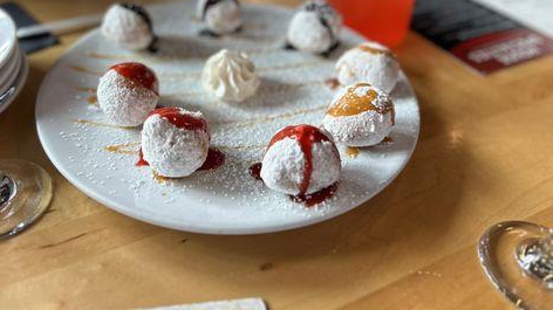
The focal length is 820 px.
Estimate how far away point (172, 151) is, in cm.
48.6
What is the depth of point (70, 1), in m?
0.750
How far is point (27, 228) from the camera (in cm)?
48.2
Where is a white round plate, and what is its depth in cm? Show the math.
Position in the image: (226, 123)
Edges: (36, 116), (416, 140)
Span in the image = sqrt((416 - 36)^2 + (140 - 116)^2) = 381 px
True span: about 25.0 cm
Distance = focal length * true span / span in the image = 820 * 25.0 / 381 = 53.8 cm
